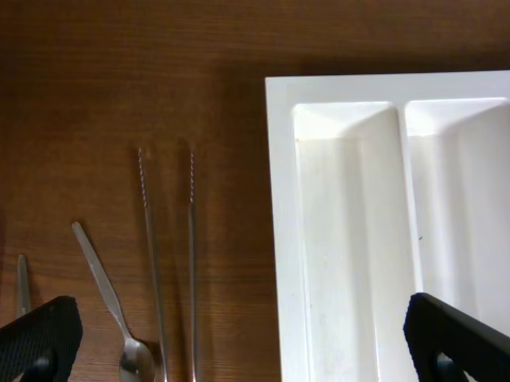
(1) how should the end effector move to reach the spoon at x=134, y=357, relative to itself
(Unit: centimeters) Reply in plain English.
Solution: 8.3 cm to the left, 15.2 cm down and 10.5 cm forward in the hand's frame.
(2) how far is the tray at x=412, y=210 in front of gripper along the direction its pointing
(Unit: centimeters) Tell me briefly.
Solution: Approx. 12.9 cm.
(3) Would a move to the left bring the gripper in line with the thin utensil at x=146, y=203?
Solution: yes
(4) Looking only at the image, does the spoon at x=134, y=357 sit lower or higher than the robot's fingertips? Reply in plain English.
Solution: In the image, the spoon at x=134, y=357 appears lower than the robot's fingertips.
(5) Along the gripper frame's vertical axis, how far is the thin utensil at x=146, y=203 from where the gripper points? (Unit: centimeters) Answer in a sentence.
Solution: The gripper's vertical error to the thin utensil at x=146, y=203, expressed in its own frame, is 5.6 cm down.
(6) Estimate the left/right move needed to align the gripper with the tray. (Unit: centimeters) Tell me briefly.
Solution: Close to 11.1 cm to the right.
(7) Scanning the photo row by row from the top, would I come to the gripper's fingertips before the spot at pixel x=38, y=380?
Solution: Yes.
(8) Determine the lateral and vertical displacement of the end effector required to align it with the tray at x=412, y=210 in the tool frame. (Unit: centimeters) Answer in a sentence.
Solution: The in-plane displacement from the gripper axis to the tray at x=412, y=210 amounts to 11.1 cm to the right and 3.9 cm down.
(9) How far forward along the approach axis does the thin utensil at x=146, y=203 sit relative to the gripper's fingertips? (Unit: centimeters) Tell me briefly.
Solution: About 17.0 cm, forward only.
